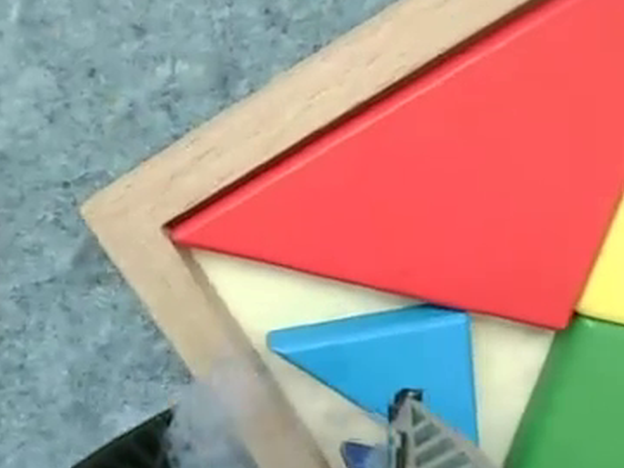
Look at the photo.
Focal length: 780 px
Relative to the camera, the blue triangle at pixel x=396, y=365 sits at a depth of 135 mm.
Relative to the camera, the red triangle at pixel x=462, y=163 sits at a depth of 125 mm.
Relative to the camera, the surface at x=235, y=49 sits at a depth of 128 mm.
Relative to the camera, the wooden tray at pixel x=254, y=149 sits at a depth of 123 mm.
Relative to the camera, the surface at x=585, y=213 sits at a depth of 128 mm.
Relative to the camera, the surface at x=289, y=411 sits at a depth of 138 mm.
